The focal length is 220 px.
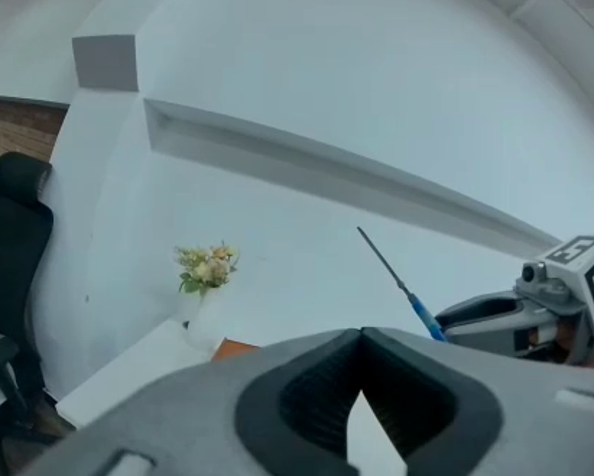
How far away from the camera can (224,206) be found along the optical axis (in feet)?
2.877

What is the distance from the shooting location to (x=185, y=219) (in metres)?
0.883

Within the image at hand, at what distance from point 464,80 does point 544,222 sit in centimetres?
85.6

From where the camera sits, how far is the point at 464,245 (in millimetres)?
857

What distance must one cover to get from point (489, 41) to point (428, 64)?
498mm

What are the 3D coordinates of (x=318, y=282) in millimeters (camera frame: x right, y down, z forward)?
(83, 182, 879)

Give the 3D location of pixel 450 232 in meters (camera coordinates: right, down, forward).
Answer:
(0.712, -0.022, 0.856)

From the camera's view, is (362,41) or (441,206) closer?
(362,41)

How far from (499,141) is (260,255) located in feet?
3.775

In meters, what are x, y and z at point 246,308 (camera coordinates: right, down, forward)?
(-0.209, 0.283, 0.890)

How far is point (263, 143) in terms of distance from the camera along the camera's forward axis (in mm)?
862

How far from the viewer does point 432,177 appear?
26.65 inches

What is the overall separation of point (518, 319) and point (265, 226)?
82.7cm

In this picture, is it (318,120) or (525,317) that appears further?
(318,120)

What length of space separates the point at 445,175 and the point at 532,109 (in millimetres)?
757

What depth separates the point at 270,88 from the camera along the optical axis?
0.687 metres

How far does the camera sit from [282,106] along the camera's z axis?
2.262 feet

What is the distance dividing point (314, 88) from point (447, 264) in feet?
3.114

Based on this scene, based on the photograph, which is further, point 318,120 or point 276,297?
point 276,297

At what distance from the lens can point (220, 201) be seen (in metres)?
0.877

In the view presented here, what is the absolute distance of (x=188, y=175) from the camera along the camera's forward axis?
0.877 meters
